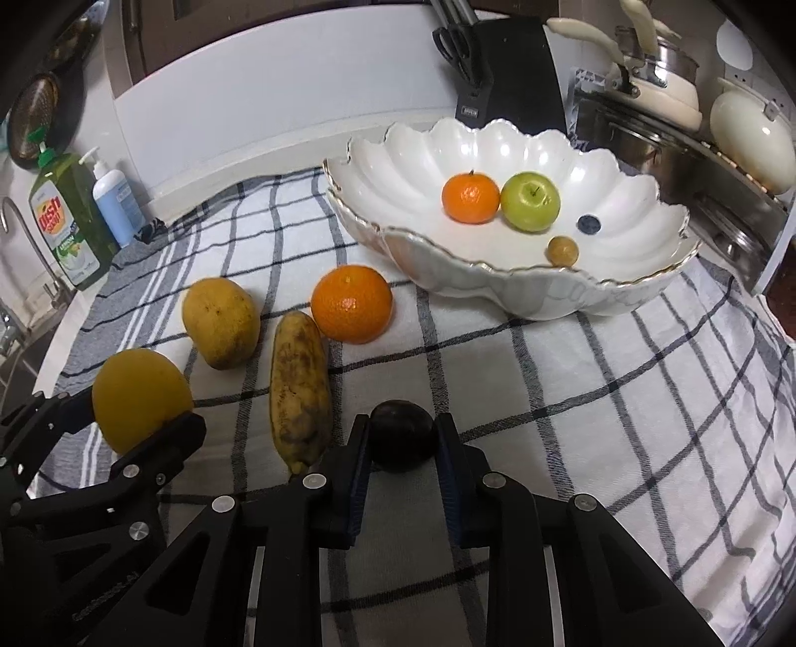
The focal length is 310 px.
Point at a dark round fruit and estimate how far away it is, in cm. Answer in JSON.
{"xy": [402, 434], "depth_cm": 11.2}
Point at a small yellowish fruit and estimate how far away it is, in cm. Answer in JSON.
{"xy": [563, 250], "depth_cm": 18.7}
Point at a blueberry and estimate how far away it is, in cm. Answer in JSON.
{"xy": [588, 223], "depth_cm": 22.1}
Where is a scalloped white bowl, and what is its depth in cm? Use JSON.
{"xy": [498, 140], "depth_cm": 27.5}
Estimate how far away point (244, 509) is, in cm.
6.4
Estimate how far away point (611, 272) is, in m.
0.19
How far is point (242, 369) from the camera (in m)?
0.17
